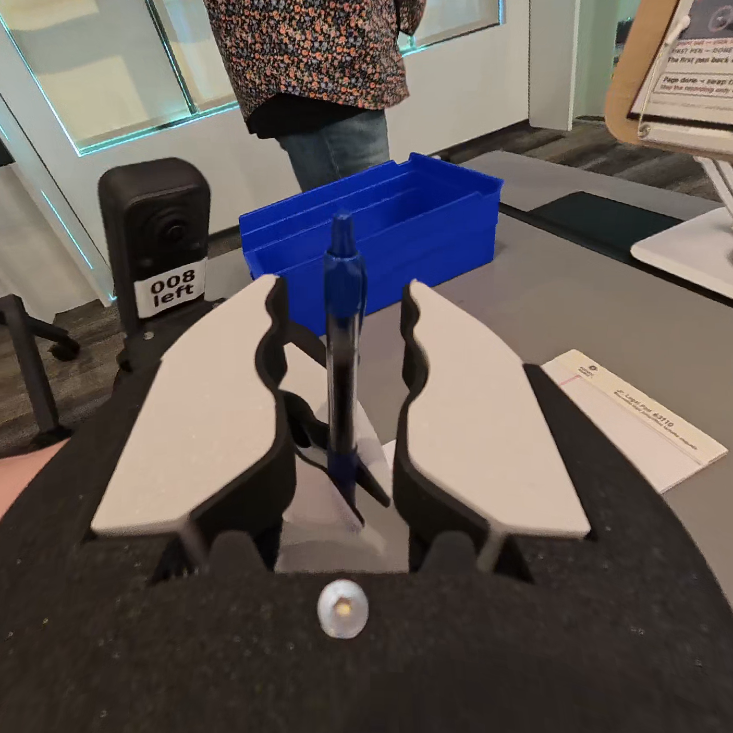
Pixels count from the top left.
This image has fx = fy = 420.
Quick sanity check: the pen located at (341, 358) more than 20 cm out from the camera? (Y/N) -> N.
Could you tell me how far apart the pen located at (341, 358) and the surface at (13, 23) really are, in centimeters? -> 299.0
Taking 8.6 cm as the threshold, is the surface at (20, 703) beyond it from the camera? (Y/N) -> N.
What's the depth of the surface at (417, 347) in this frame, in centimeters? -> 9.8
